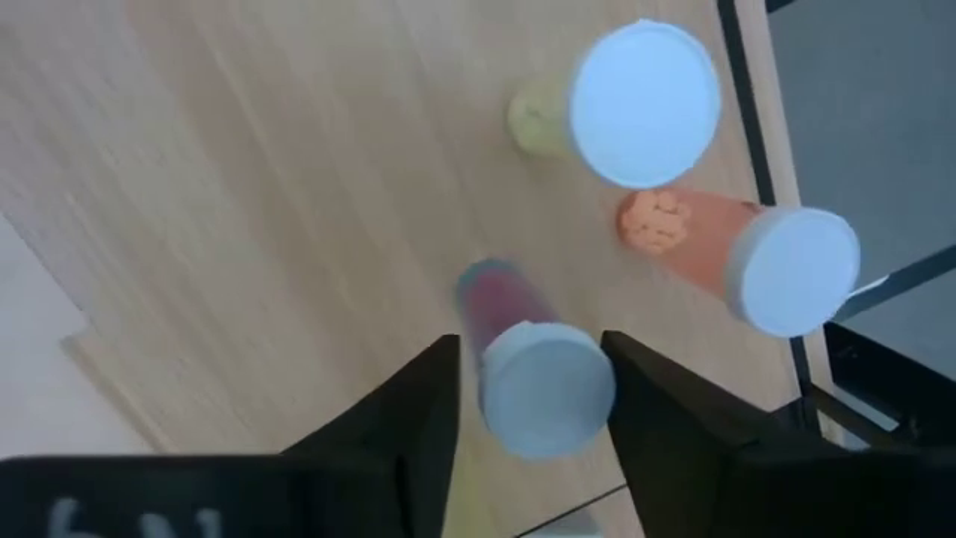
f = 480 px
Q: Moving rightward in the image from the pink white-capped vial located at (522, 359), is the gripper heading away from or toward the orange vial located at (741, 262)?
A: toward
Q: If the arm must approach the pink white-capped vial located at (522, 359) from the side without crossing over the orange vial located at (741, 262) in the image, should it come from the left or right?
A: left
